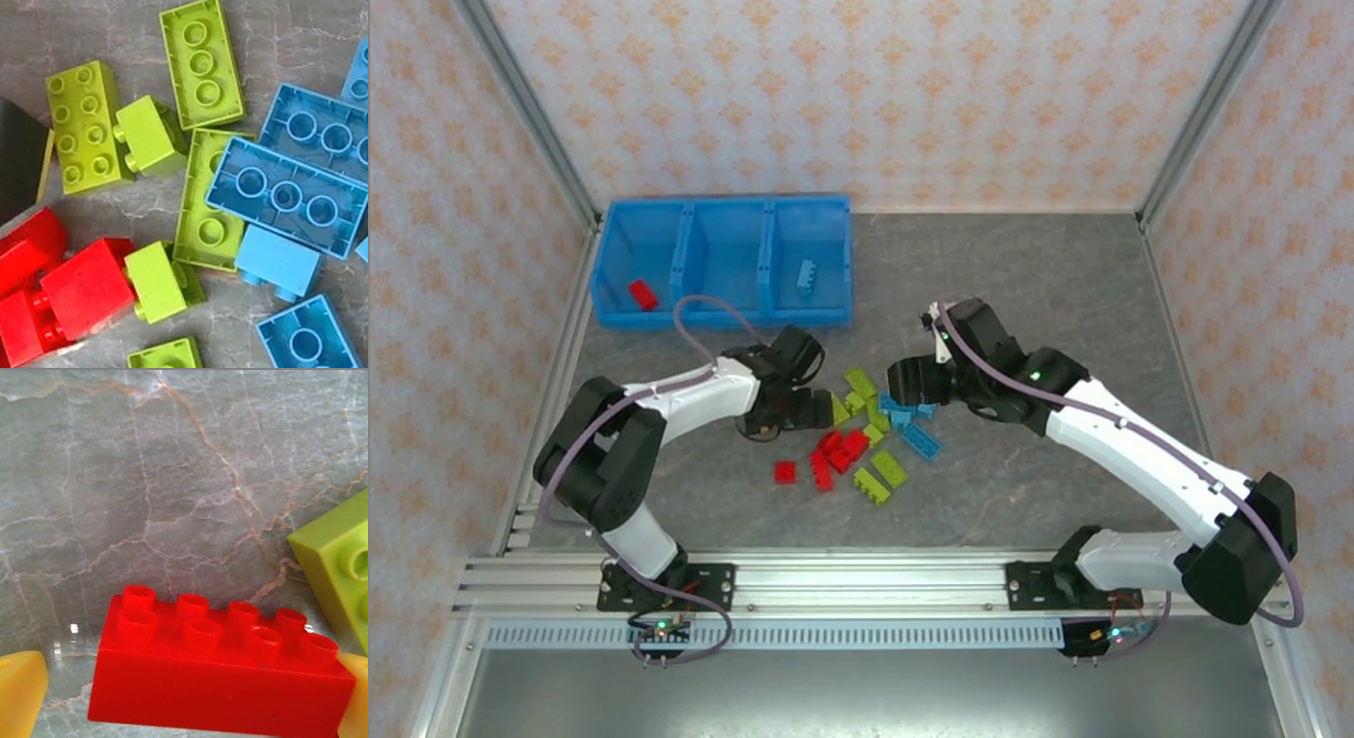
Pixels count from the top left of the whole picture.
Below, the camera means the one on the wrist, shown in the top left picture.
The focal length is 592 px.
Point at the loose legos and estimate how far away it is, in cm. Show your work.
Pixel: (299, 177)
Opposite edges: (215, 168), (358, 226)
Size in pixels = sqrt((358 - 215)^2 + (226 - 168)^2) = 154 px
Actual size: about 6.5 cm
Distance = focal length * actual size / size in pixels = 592 * 6.5 / 154 = 25.0 cm
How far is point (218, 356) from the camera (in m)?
0.273
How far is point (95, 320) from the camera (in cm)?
26.3
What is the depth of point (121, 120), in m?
0.279
